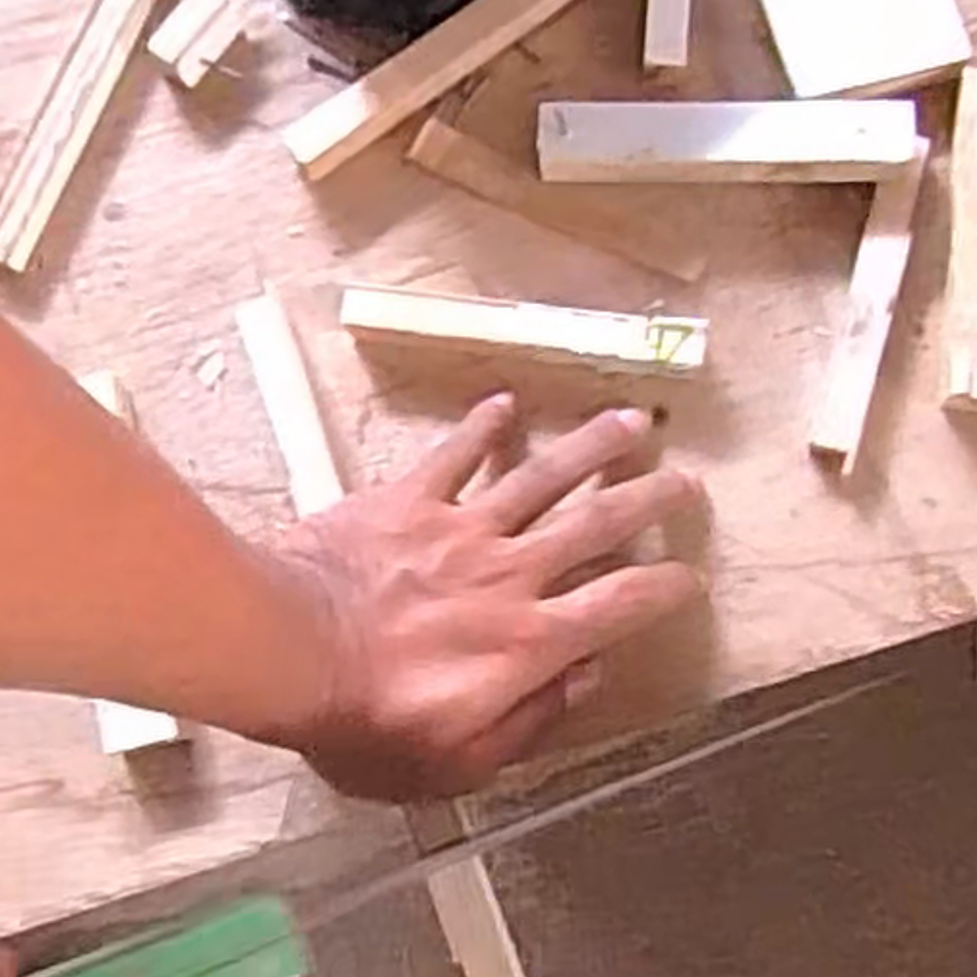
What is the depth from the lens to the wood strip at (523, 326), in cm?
52.0
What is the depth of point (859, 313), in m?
0.523
